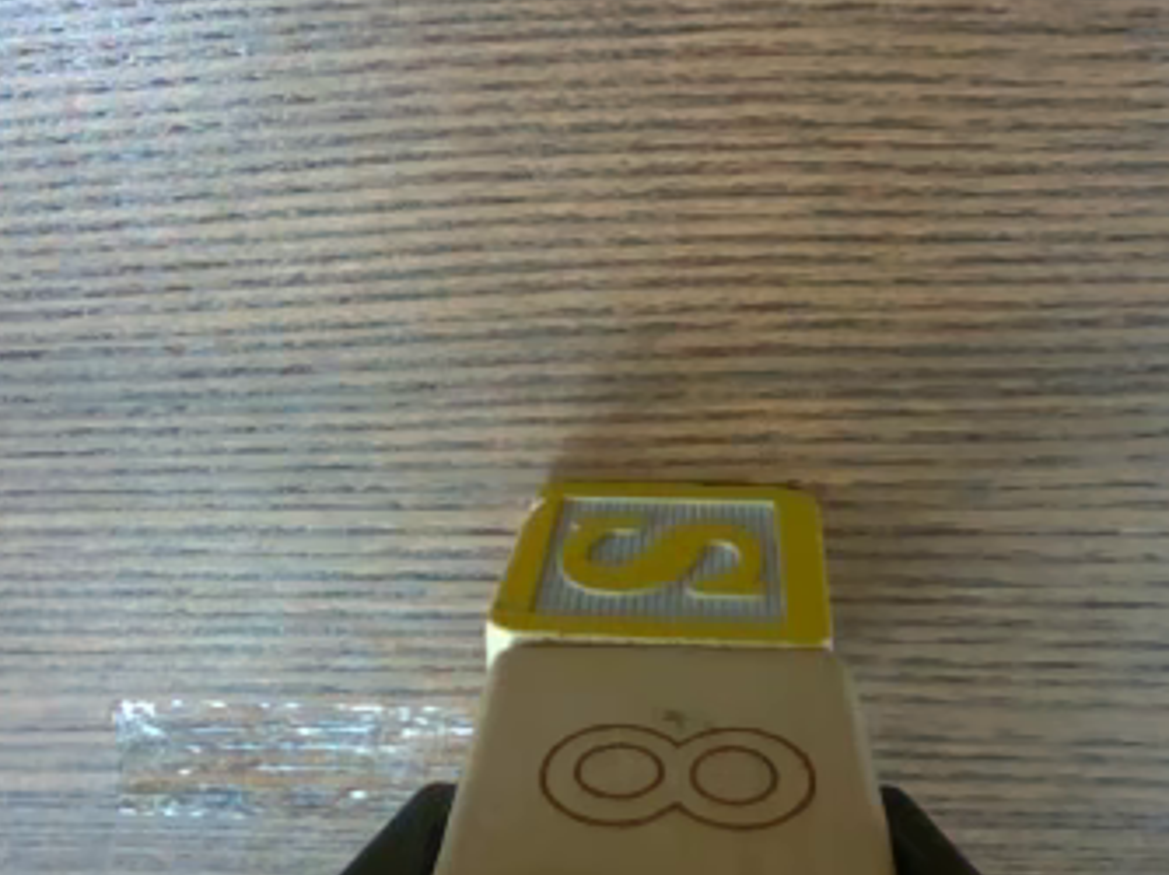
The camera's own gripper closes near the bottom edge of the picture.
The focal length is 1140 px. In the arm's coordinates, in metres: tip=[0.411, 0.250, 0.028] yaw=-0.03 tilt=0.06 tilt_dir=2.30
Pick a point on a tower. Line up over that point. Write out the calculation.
Tower: pixel (673, 796)
Going straight down, the gripper lands at: (678, 603)
Error right in the image: about 0.002 m
Error up in the image: about 0.014 m, ignoring height (the point only appears below the landing spot because of the viewpoint)
Image right, in the arm's axes = (cos(yaw), sin(yaw)) = (cos(-0.03), sin(-0.03)) = (1.000, -0.030)
Image up, in the arm's axes = (-sin(yaw), cos(yaw)) = (0.030, 1.000)
Move = error right * image right + error up * image up = 0.002 * (1.000, -0.030) + 0.014 * (0.030, 1.000) = (0.002, 0.014) m
Goal = tip + move = (0.411, 0.250) + (0.002, 0.014) = (0.413, 0.264) m
Distance to move = sqrt(0.002^2 + 0.014^2) = 0.014 m
Lined up already (within 0.02 m)? 0.014 < 0.02, so yes
